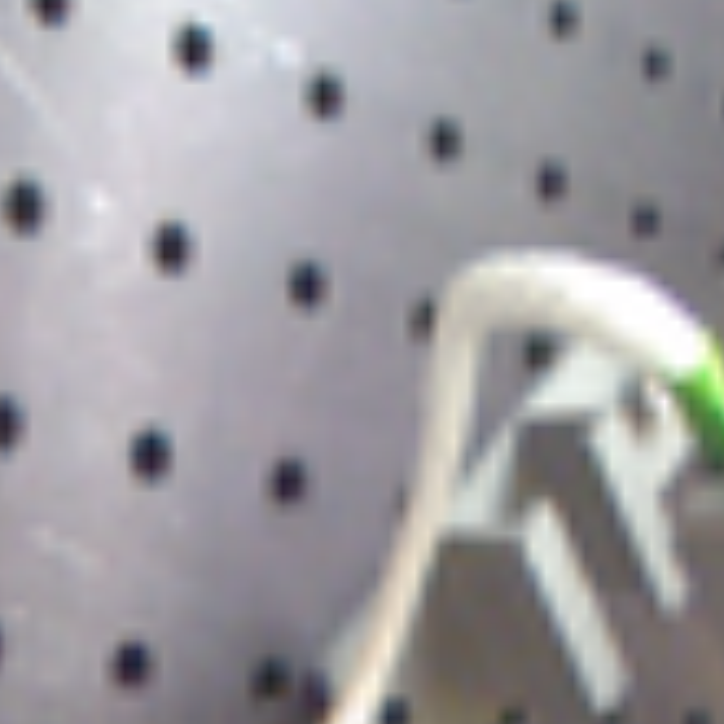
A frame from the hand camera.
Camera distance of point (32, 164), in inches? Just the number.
8
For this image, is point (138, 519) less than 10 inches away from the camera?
yes
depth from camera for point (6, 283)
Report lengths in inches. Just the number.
8
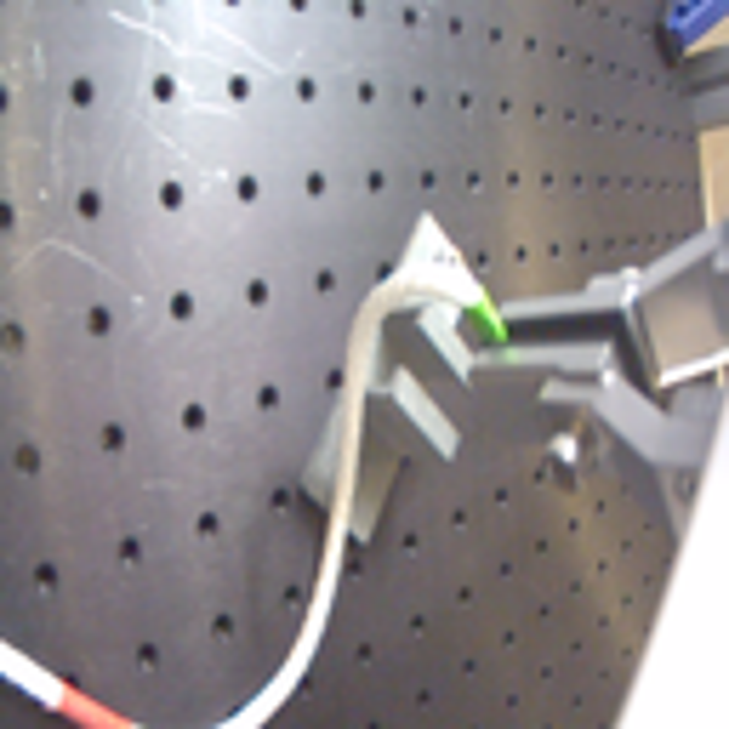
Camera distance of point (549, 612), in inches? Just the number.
11
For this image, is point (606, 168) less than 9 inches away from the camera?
no
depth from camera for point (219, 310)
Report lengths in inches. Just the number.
7
